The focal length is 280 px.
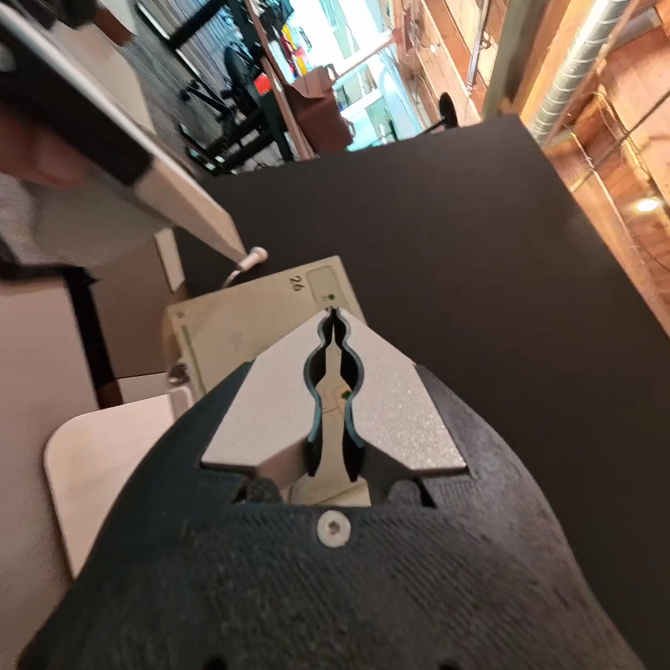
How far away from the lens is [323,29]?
169.83 inches

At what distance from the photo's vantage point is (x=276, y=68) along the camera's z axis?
1671 millimetres

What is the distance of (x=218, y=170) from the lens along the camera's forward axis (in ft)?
6.870

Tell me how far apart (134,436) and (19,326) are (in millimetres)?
120

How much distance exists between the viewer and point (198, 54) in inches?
106.24

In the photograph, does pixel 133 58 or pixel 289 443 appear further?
pixel 133 58

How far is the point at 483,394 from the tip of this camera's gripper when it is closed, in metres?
0.105

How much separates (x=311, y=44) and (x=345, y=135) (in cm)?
379.1

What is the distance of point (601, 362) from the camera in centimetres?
17.7

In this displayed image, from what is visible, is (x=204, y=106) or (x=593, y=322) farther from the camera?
(x=204, y=106)

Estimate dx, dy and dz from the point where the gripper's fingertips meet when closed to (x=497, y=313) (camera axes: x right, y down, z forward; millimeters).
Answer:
(104, 0, 29)

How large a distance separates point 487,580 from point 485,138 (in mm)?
266

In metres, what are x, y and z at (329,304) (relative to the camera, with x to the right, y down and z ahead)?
(-0.004, -0.019, 0.177)

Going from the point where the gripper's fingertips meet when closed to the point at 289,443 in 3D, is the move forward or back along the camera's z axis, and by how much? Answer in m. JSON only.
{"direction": "back", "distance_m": 0.084}

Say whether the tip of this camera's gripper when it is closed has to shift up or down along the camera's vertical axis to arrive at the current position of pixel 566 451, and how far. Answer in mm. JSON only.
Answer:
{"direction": "down", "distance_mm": 83}

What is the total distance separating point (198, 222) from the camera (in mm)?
122

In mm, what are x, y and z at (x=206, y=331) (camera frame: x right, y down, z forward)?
(-76, -2, 165)

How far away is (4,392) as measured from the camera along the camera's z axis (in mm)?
191

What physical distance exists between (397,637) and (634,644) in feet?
0.733

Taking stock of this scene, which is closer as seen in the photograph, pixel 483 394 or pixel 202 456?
pixel 202 456

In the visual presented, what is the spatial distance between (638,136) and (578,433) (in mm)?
3542

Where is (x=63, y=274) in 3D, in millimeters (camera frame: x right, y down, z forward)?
(-244, -55, 253)

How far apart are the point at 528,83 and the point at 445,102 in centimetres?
130.5

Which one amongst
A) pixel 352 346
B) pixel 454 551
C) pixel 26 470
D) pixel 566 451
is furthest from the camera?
pixel 26 470

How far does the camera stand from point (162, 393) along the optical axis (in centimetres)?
29.7

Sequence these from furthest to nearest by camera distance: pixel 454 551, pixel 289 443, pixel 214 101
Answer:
1. pixel 214 101
2. pixel 289 443
3. pixel 454 551

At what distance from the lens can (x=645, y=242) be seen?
3.036m
